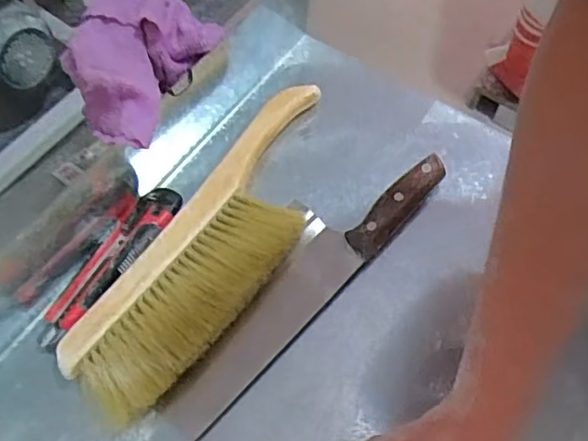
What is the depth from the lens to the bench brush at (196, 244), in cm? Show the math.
Opposite edges: (318, 88), (67, 378)
Actual size across the line of sight ≈ 32.4 cm
Apparent size = √((318 − 67)² + (378 − 88)²) = 384 px
Focal length ≈ 590 px
Depth = focal length × actual size / apparent size = 590 × 32.4 / 384 = 49.8 cm
